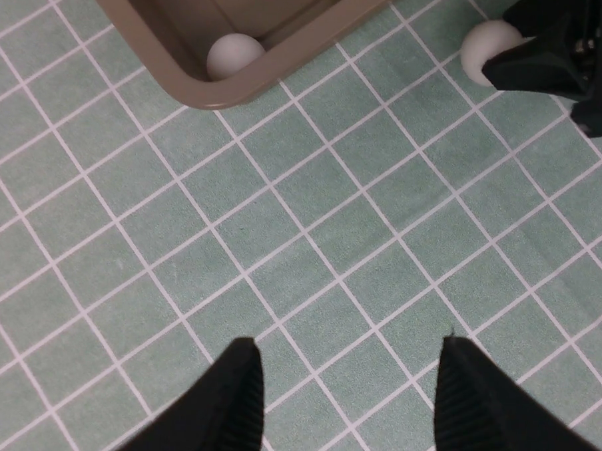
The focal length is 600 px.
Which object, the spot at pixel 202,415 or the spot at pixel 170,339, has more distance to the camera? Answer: spot at pixel 170,339
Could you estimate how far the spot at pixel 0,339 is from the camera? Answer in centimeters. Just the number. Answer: 38.5
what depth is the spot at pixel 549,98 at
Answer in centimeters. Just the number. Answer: 39.6
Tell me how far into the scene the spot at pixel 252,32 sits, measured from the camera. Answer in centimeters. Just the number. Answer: 40.9
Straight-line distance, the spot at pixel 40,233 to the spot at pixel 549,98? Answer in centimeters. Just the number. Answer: 34.4
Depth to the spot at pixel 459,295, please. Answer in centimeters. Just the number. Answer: 37.3
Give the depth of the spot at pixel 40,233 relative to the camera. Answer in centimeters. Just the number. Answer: 39.7
